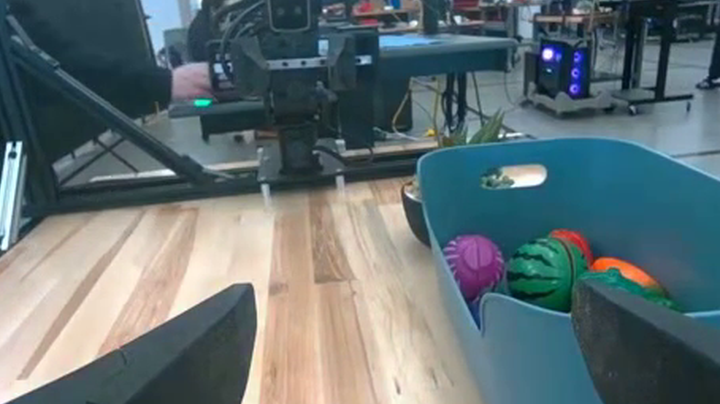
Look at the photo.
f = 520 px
Measured from the camera, the farther of the point at [716, 246] and the point at [91, 240] is the point at [91, 240].
The point at [267, 19] has a depth from the camera of 22.3 in.
From the camera's viewpoint, the closer of the point at [305, 140] and the point at [593, 270] is the point at [593, 270].
A straight line from the point at [593, 270] to the point at [462, 374] would be 5.5 in long.
Between the point at [444, 81] and the point at [462, 374], the one more in the foreground is the point at [462, 374].
